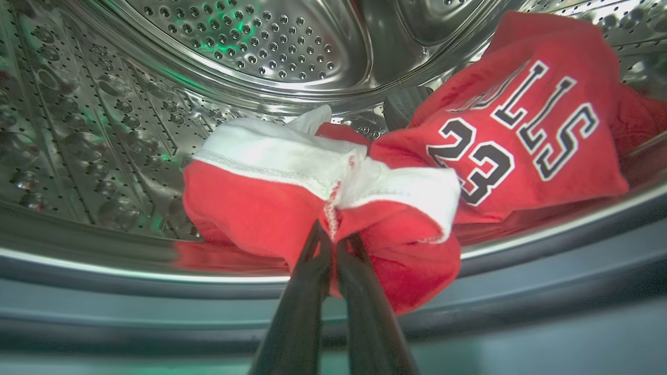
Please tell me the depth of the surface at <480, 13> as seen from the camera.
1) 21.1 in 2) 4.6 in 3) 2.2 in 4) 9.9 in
4) 9.9 in
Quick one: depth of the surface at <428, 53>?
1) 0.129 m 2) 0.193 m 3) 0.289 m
3) 0.289 m
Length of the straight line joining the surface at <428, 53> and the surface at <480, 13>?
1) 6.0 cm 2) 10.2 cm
1) 6.0 cm
